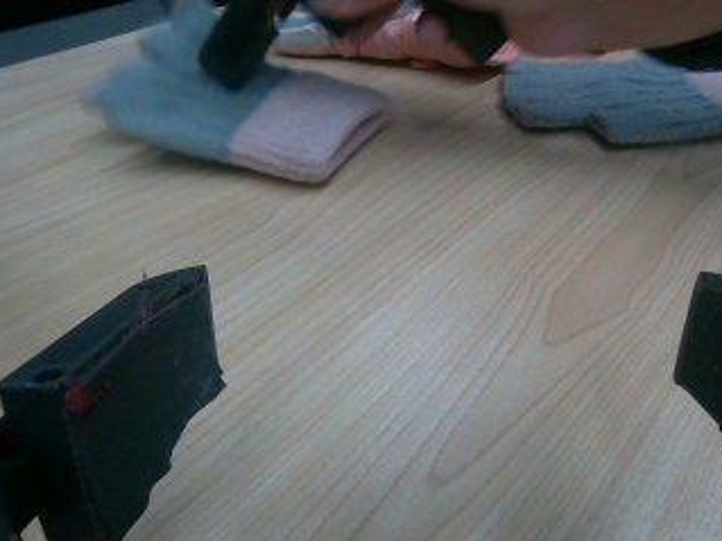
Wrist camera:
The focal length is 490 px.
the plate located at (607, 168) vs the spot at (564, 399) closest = plate not found
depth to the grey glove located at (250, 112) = 10.2 in
